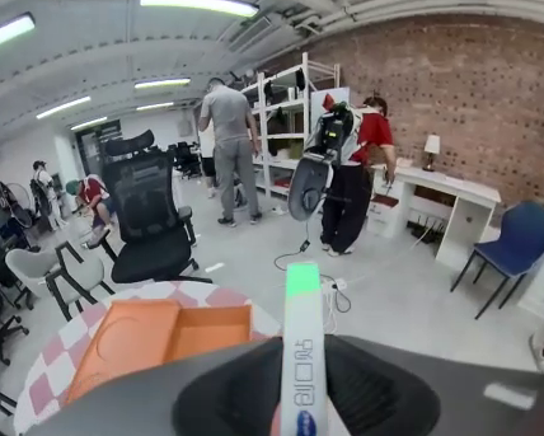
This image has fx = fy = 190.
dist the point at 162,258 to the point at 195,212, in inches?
Around 82.3 inches.

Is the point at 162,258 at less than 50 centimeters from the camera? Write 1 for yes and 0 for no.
0

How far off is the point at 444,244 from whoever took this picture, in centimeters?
I'd say 135.3 centimeters.

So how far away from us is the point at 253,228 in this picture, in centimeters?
230.8 centimeters, roughly.

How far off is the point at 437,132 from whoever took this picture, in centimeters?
That's 153.6 centimeters.

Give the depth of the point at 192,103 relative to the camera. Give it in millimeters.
It's roughly 6103 millimeters from the lens.

